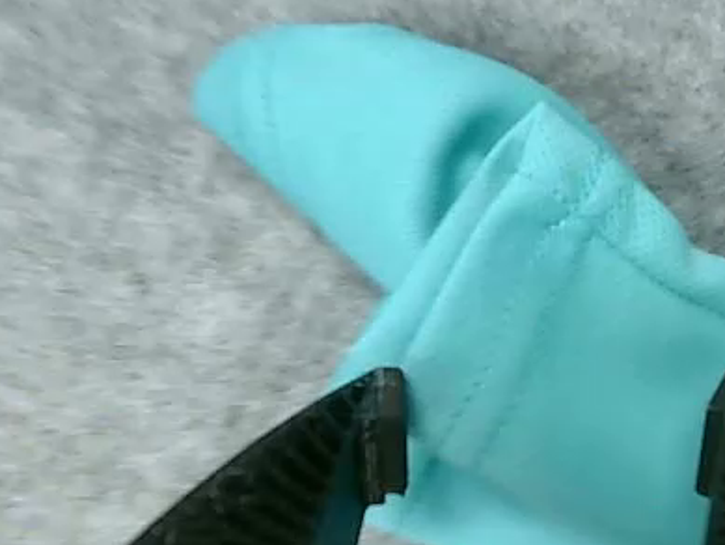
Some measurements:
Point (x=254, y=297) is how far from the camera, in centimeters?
approximately 17.5 centimeters
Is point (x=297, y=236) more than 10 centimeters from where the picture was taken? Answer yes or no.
yes
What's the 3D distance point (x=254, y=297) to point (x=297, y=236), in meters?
approximately 0.015 meters
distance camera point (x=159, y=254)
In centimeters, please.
approximately 17.5 centimeters
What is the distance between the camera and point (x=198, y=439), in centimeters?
approximately 18.1 centimeters
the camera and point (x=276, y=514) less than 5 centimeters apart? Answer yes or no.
no
